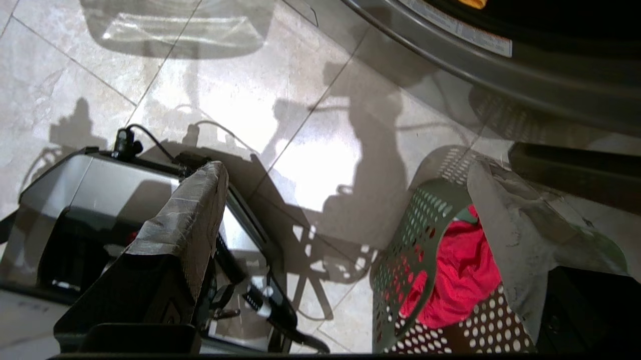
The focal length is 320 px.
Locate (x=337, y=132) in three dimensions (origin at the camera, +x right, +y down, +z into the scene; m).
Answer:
(0.033, -0.110, 0.731)

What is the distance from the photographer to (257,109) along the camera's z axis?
731 mm

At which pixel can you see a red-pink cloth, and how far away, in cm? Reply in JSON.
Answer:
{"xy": [461, 275], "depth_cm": 67.5}

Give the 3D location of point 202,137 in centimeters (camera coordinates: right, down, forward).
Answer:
(-27.9, -10.2, 74.9)

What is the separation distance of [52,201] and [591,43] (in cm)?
72.5

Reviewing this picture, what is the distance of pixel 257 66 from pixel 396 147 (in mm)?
359

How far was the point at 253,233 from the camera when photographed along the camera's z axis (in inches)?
21.63

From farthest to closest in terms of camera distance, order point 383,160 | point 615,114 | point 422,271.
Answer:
1. point 383,160
2. point 422,271
3. point 615,114

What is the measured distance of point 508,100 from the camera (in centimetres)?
40.0

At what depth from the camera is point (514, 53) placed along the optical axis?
35.4cm

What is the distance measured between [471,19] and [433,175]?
433mm

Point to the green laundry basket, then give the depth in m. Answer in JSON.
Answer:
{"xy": [415, 240], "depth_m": 0.547}

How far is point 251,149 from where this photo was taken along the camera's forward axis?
0.749 meters

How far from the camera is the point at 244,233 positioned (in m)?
0.541

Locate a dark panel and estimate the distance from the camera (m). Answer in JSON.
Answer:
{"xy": [571, 170], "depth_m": 0.517}

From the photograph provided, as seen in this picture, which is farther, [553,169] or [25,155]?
[25,155]

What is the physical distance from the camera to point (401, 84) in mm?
681

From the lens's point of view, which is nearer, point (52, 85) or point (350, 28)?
point (350, 28)

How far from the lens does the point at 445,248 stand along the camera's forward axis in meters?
0.687

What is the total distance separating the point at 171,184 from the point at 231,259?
0.513 feet
